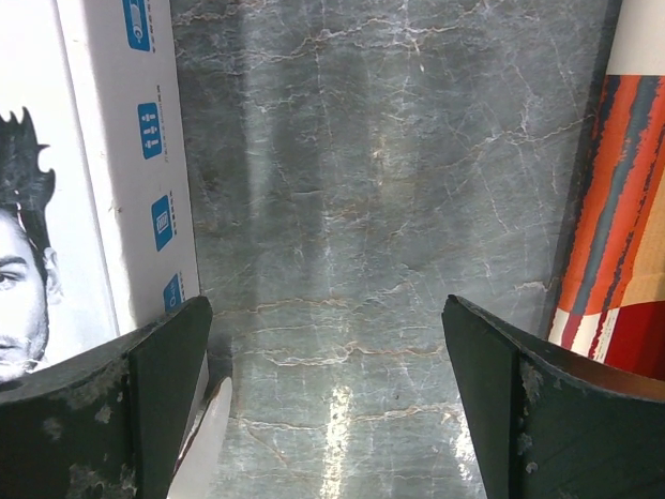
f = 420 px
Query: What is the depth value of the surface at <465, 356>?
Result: 0.127 meters
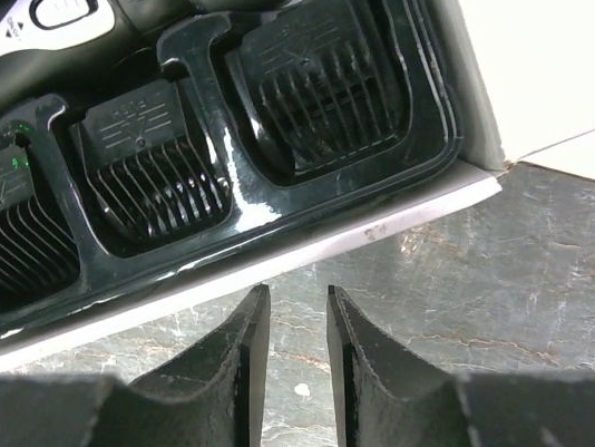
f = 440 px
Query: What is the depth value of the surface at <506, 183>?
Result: 0.176 meters
